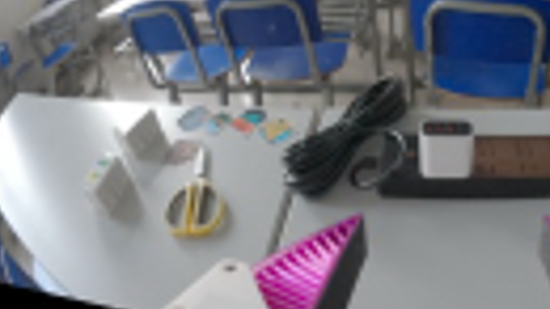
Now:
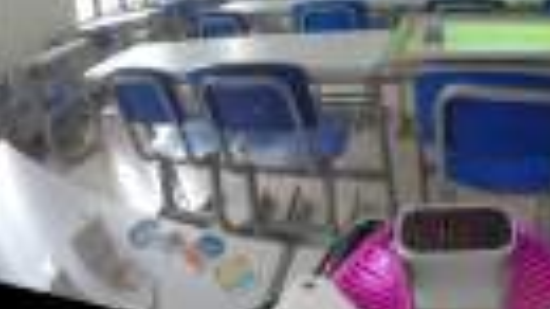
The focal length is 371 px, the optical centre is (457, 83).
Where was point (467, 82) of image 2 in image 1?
out of view
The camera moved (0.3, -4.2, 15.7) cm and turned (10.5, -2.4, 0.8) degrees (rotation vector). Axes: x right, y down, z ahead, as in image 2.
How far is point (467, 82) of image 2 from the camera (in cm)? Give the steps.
Same point in image 1: out of view, so can't triangulate
Depth ≈ 75.5 cm
